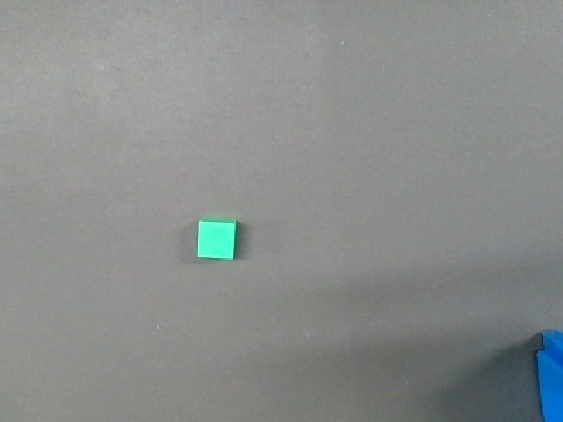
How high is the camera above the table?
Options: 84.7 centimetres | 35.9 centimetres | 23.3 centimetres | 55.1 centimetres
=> 55.1 centimetres
